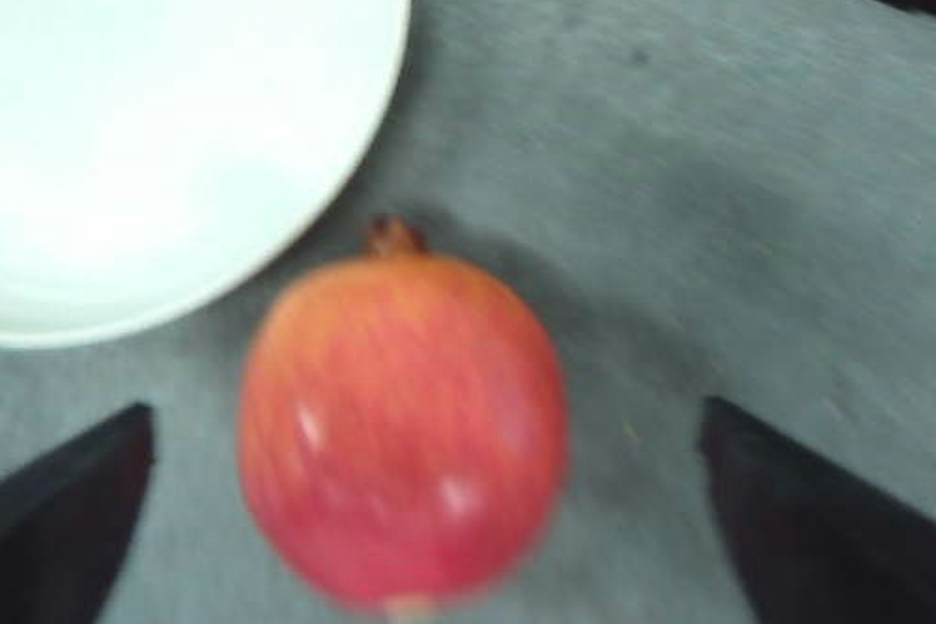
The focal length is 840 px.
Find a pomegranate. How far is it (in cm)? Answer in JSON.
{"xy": [404, 425], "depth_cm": 16.3}
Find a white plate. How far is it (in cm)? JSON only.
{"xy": [98, 42], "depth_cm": 27.4}
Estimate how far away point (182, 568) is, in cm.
22.9
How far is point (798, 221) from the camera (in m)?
0.24
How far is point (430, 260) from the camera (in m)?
0.19
